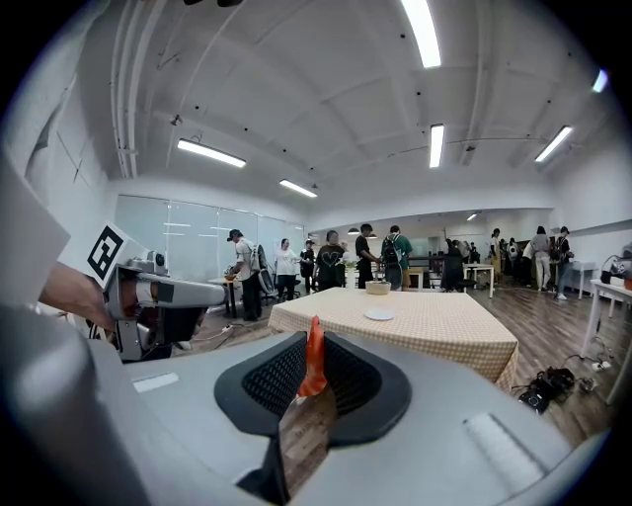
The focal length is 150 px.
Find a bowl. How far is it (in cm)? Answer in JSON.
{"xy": [377, 288], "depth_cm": 112.1}
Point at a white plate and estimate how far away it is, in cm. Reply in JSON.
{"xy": [377, 315], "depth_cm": 68.0}
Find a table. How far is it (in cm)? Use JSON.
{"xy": [445, 331], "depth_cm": 43.2}
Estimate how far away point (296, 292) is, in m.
4.350
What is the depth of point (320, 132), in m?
2.645
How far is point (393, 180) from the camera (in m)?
3.677
